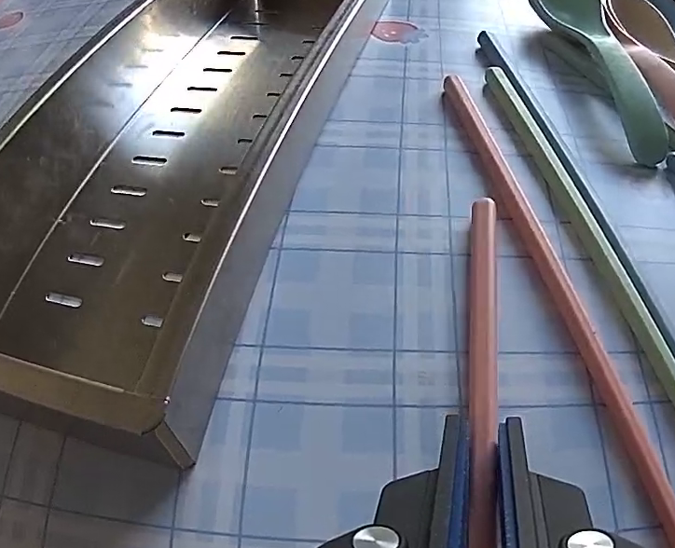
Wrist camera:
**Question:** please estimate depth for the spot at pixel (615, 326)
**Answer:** 14.7 cm

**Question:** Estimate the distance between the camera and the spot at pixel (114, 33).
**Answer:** 19.3 cm

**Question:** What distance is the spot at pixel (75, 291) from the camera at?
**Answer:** 16.4 cm

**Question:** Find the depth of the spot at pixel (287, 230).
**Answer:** 17.6 cm

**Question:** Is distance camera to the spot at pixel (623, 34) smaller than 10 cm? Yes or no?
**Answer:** no

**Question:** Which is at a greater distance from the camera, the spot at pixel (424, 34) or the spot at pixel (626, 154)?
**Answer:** the spot at pixel (424, 34)

